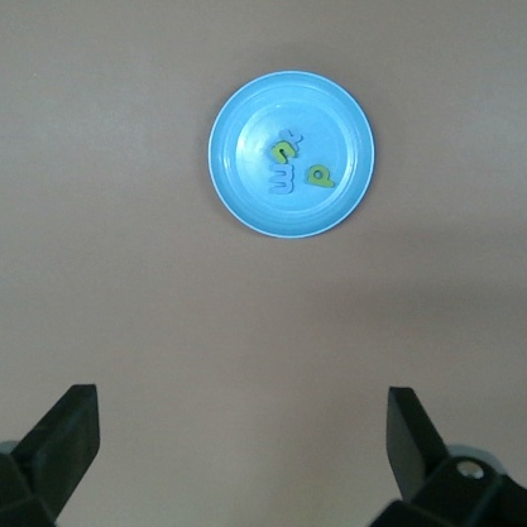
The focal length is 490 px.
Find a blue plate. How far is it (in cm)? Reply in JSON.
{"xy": [245, 181], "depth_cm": 61.1}
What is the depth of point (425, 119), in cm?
60.2
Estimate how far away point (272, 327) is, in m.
0.638
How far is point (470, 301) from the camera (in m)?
0.627
